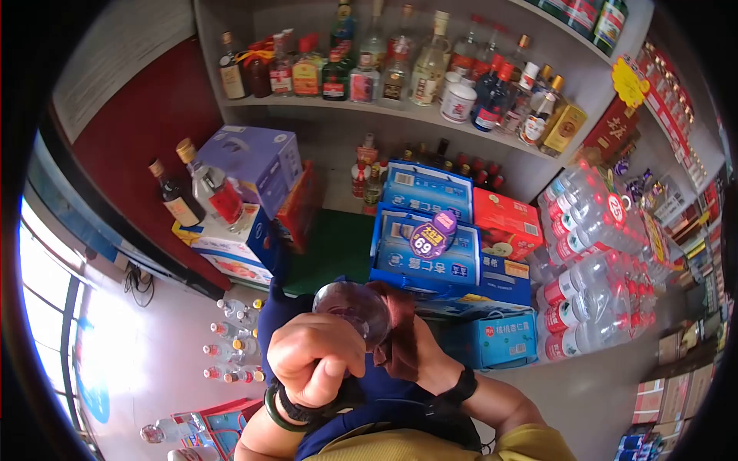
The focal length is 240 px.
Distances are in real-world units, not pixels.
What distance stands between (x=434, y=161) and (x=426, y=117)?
36.9 centimetres

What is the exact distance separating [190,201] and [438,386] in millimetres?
595

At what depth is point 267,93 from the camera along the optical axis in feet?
1.57

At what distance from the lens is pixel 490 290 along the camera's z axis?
0.56 metres

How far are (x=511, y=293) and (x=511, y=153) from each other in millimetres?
505

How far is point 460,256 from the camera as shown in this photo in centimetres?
50.3

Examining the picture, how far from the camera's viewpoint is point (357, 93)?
0.47 m

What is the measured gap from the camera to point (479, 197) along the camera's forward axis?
1.809ft

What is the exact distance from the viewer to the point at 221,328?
586 mm

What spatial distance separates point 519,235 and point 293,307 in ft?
1.81

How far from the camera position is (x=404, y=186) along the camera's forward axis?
1.886 feet

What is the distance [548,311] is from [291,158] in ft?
2.72

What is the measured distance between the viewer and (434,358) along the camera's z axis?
29.5cm

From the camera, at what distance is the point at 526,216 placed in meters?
0.54

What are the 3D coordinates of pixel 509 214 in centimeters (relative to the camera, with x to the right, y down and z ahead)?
(32.9, -6.3, 53.4)

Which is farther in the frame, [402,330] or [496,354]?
[496,354]

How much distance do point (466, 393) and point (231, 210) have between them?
1.711 ft

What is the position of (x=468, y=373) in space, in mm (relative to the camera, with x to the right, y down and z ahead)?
(131, 200, 293)

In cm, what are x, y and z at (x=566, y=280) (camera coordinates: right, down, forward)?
(51.8, 11.4, 49.9)
